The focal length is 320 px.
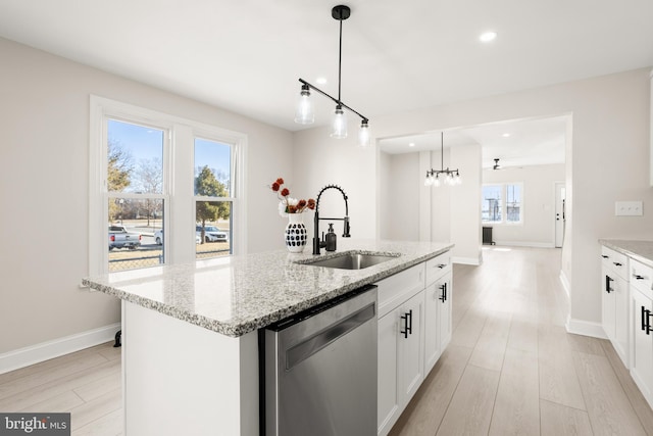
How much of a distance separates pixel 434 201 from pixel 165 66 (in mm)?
6191

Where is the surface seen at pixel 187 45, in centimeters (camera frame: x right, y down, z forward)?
(-109, -135, 248)

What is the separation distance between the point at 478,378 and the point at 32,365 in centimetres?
339

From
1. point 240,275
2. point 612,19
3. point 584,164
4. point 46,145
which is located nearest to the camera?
point 240,275

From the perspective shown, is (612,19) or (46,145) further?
(46,145)

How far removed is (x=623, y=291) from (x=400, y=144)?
4.83 meters

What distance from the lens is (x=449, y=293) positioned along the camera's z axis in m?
2.60

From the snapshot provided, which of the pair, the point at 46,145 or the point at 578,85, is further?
the point at 578,85

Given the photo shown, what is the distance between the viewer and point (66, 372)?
7.78 ft

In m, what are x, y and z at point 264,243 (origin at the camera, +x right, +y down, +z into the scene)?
(-0.91, 0.38, 4.66)

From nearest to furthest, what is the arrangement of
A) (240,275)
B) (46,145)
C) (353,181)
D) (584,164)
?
1. (240,275)
2. (46,145)
3. (584,164)
4. (353,181)

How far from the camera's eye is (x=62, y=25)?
221 centimetres

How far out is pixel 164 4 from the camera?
6.56 feet

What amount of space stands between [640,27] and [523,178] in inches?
346

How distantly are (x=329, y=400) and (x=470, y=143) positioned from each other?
659cm

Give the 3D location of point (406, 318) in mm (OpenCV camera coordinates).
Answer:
(428, 534, 1688)

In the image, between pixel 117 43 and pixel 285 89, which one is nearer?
pixel 117 43

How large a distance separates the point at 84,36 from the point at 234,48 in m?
1.07

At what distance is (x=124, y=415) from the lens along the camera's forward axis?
4.09ft

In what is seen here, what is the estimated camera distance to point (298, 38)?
7.81 ft

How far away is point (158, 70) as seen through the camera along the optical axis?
292cm

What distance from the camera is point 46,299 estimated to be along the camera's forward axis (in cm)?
259

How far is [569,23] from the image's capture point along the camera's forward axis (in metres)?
2.19
